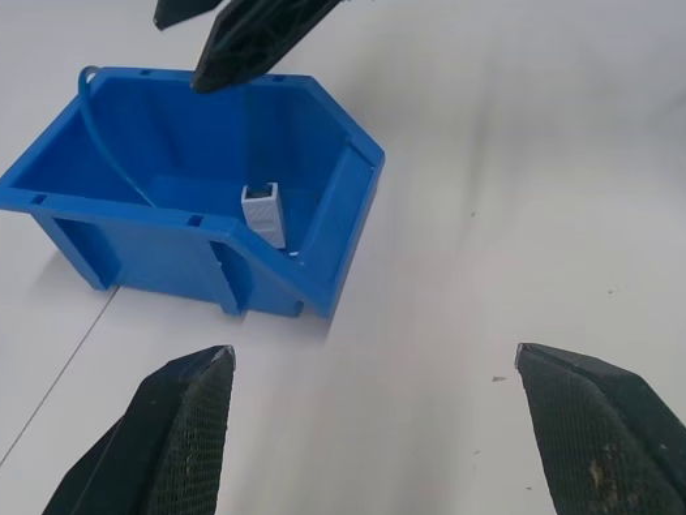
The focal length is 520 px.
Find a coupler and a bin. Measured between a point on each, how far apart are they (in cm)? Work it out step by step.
Coupler: pixel (262, 214), depth ~ 30.2 cm
Bin: pixel (308, 155), depth ~ 31.2 cm
Gap in the image plane ~ 4.6 cm
Depth gap = 31.2 - 30.2 = 1.0 cm
Total distance = sqrt(gap in the image plane**2 + depth gap**2) = sqrt(4.6**2 + 1.0**2) = 4.7 cm
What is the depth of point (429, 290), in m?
0.274
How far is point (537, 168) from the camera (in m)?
0.315
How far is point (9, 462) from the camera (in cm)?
25.6
